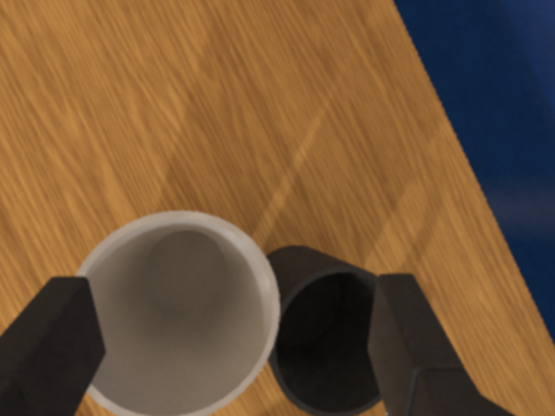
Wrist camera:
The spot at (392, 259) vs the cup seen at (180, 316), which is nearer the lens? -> The cup seen at (180, 316).
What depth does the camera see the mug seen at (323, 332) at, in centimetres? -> 26.9 centimetres.
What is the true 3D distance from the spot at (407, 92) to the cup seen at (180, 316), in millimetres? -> 236 millimetres.
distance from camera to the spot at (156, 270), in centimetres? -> 24.5 centimetres.
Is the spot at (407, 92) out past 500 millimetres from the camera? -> Nope.
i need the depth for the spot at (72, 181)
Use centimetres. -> 23.6 centimetres.
